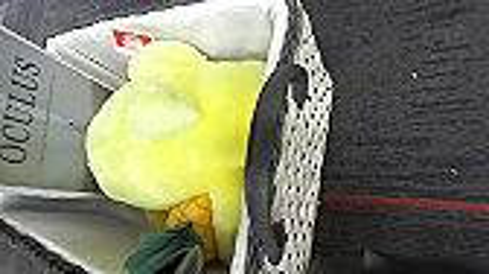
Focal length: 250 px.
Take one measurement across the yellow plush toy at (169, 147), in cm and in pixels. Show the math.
Physical span ≈ 18.2 cm
Opposite edges: (156, 208), (193, 47)
Apparent span = √((193 - 156)² + (208 - 47)²) = 165 px
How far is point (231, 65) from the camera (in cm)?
26.8
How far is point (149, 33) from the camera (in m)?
0.299
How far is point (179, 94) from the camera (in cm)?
21.5
